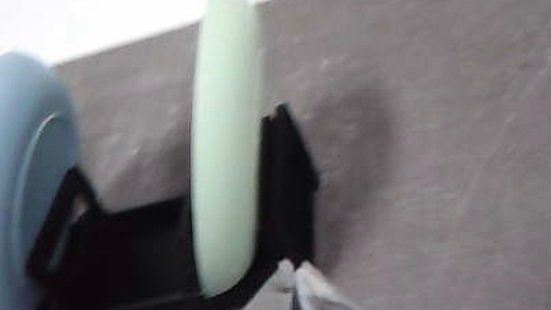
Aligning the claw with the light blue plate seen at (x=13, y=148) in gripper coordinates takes 16.3cm to the left and 4.9cm down.
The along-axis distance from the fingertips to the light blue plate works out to 22.2cm.
